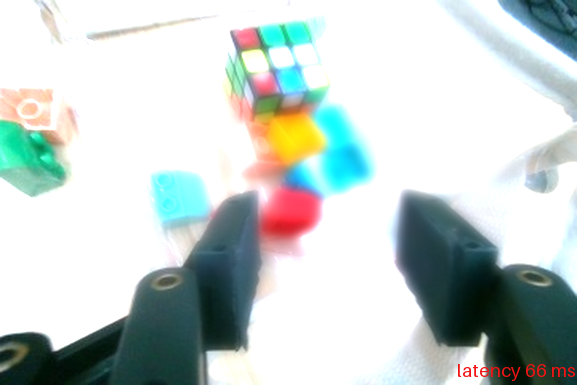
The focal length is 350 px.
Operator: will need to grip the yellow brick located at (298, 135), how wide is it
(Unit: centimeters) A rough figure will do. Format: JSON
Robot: {"result_cm": 4}
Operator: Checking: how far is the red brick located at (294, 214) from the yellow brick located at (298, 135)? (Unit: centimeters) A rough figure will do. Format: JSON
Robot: {"result_cm": 6}
